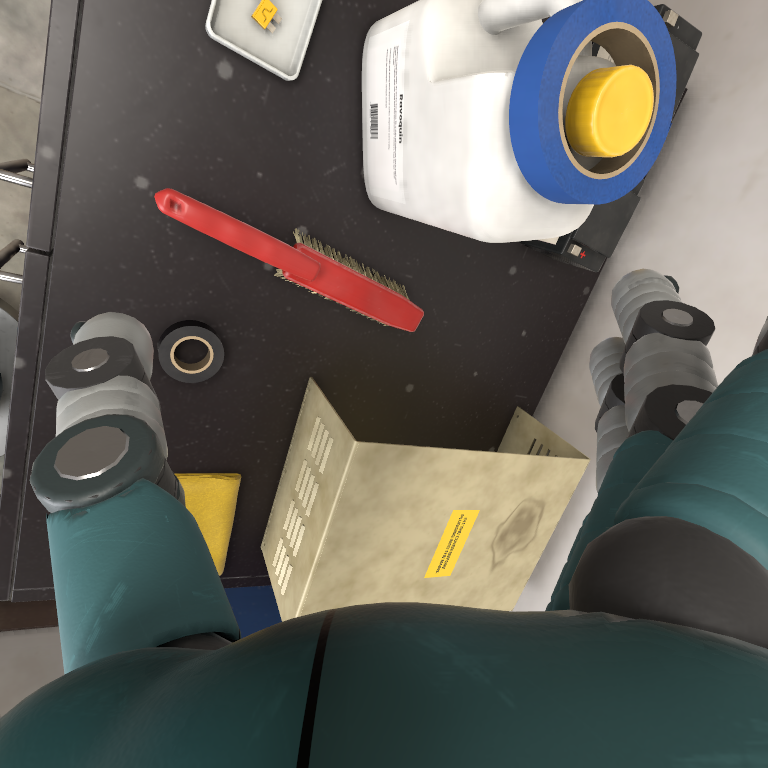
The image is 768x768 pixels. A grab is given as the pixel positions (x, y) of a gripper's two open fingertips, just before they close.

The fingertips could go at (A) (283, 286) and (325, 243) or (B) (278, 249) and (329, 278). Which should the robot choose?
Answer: A

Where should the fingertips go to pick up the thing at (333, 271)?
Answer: [[291, 290], [316, 237]]

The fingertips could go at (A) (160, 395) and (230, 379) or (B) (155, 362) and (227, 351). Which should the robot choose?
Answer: B

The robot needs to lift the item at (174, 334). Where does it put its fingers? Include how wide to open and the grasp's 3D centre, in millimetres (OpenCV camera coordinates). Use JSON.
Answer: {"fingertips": [[148, 356], [231, 343]], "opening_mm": 81, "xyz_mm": [-200, -36, 503]}

